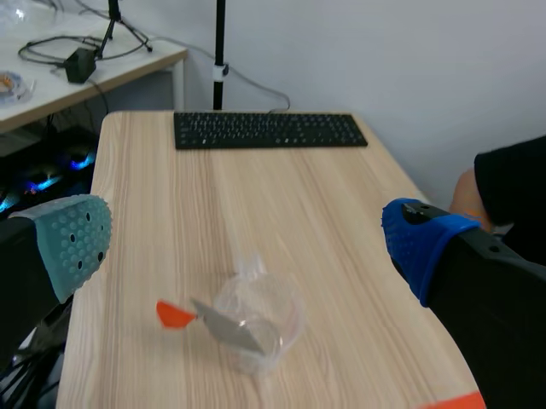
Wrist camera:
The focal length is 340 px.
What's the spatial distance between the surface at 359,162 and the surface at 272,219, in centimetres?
Roughly 26.3 centimetres
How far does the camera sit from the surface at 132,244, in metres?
Roughly 0.475 metres
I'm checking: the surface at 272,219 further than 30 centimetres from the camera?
Yes
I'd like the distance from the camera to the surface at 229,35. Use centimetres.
Roughly 89.0 centimetres
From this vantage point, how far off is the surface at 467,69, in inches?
Roughly 27.2 inches
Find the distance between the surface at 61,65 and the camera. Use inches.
Roughly 30.8 inches
